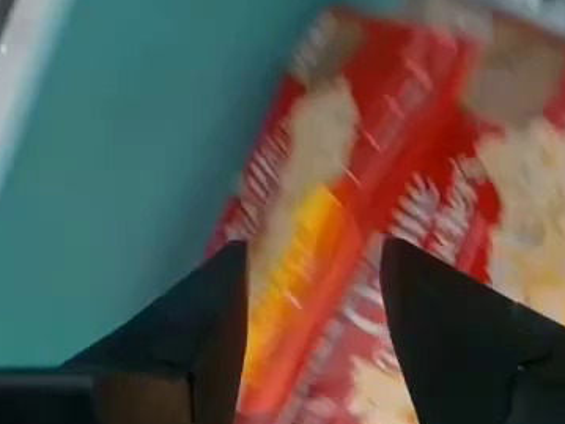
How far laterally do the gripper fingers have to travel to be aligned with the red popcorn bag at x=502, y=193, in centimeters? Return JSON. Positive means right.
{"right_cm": 5.2}

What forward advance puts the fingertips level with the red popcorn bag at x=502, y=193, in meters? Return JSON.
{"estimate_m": 0.030}

